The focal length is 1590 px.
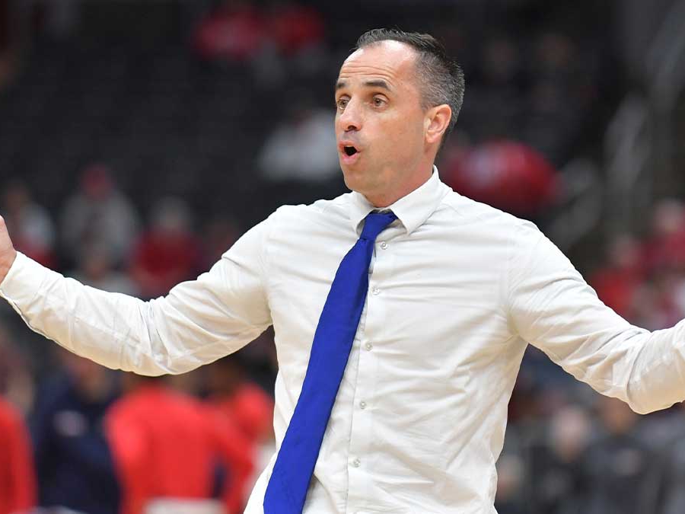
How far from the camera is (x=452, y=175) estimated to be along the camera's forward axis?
15.8m

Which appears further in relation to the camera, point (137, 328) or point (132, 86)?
point (132, 86)

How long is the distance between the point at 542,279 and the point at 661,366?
39 centimetres

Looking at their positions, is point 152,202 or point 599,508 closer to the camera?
point 599,508

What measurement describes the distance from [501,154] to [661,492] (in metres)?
5.55

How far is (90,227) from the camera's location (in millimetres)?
16812

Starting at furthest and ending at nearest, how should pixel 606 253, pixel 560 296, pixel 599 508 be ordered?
pixel 606 253 → pixel 599 508 → pixel 560 296

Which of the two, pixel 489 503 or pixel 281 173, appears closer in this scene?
pixel 489 503

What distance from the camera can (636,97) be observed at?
56.2 feet

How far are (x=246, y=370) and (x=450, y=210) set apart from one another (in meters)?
9.88

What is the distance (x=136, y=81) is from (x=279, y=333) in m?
16.1

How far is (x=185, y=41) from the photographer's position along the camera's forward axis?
22.0m

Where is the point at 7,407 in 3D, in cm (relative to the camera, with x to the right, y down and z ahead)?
(-215, 96, 1020)

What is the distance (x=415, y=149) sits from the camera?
4027 millimetres

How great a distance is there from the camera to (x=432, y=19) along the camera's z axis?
73.9ft

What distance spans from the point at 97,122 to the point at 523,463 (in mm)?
8453

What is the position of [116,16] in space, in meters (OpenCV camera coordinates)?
(-3.22, -3.44, 22.70)

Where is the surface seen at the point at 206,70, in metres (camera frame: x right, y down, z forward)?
(-1.72, -2.36, 20.09)

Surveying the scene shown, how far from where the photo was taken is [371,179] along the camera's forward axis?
157 inches

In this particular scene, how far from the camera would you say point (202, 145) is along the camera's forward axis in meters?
18.5

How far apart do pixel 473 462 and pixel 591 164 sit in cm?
1346

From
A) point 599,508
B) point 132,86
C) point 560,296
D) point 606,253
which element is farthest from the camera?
point 132,86

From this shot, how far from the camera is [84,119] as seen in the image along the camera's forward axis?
1919 cm
